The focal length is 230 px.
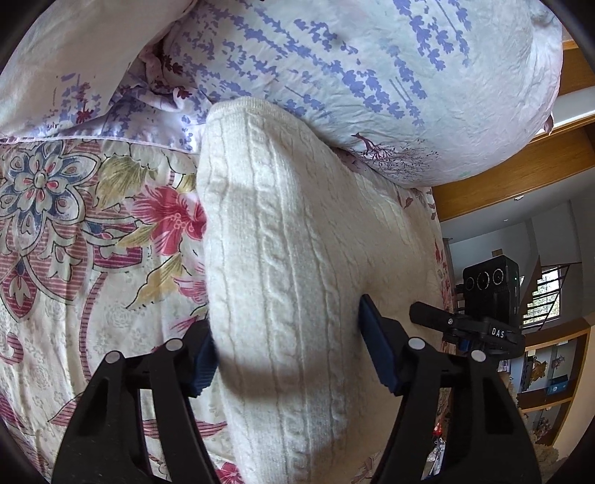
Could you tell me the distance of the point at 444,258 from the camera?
44.9 centimetres

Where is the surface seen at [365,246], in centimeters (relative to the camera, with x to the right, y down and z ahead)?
(4.1, 0.2, 13.0)

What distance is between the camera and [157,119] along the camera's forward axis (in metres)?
0.10

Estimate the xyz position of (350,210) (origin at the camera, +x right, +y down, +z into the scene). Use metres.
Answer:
(0.035, -0.021, 0.142)

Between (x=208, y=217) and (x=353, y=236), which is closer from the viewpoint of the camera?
(x=208, y=217)

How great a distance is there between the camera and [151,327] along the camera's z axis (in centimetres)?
8.5

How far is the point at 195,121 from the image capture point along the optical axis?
114 millimetres

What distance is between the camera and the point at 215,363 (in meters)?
0.08

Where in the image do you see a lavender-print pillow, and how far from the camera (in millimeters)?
[372,75], 103 millimeters

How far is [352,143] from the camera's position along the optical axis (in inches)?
7.29

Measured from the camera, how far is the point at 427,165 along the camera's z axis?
0.20m

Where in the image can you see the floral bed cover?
(74, 231)

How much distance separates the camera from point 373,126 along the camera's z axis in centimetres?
14.8

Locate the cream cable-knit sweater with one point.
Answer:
(283, 261)

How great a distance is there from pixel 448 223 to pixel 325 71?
1.76 m

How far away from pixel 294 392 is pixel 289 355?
0.02m

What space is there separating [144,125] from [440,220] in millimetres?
1700

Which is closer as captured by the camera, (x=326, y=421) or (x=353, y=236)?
(x=326, y=421)

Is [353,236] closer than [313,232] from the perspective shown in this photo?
No

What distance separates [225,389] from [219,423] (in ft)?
0.15
